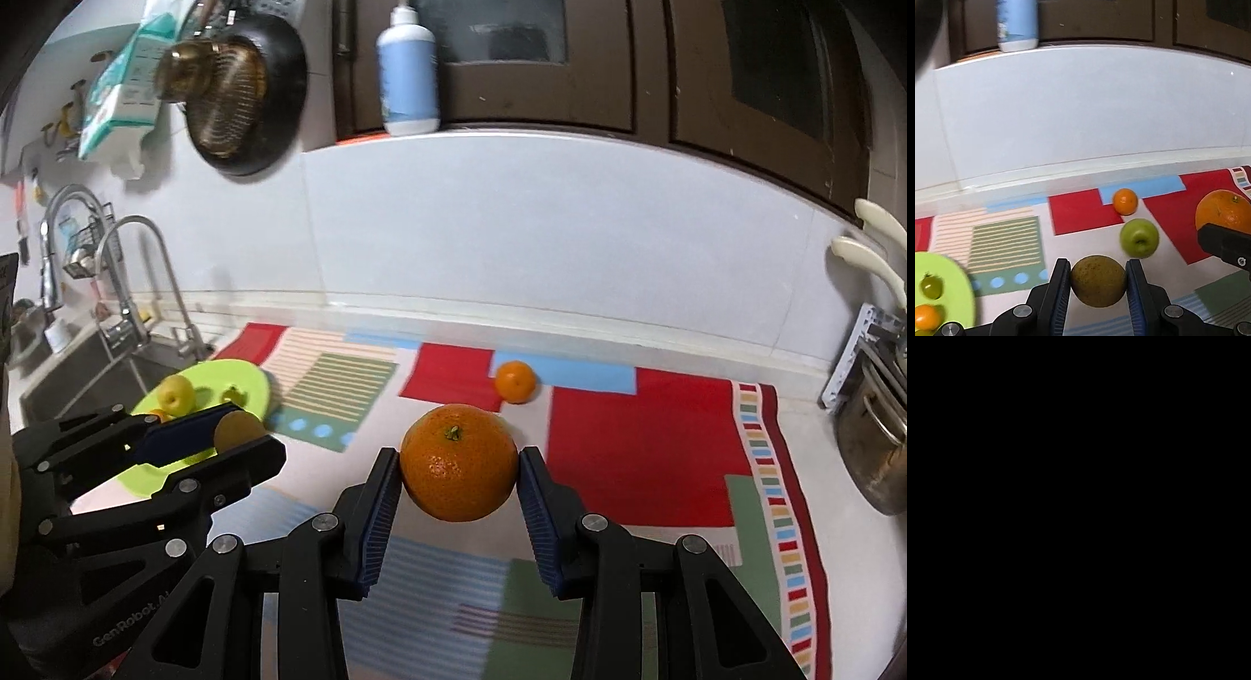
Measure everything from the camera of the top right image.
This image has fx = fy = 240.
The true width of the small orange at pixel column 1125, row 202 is 3.9 cm.
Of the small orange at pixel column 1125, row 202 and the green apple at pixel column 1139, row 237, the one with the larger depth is the small orange.
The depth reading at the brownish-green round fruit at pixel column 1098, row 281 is 10.4 cm.
